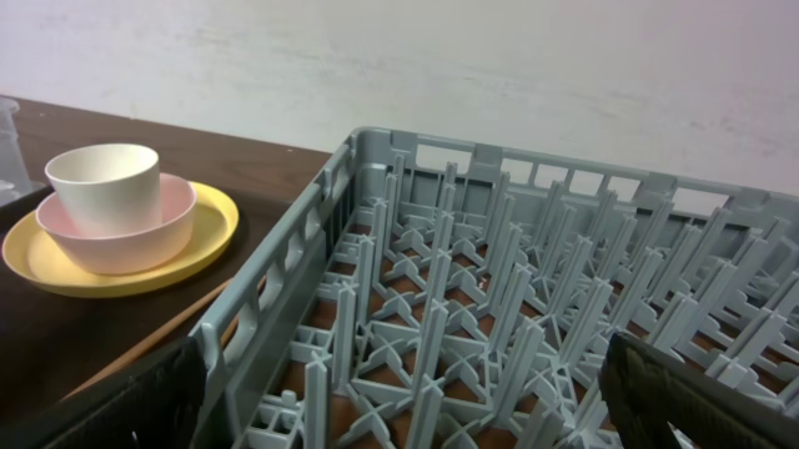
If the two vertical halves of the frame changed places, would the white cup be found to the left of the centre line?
No
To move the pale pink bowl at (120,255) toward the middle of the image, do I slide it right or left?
Right
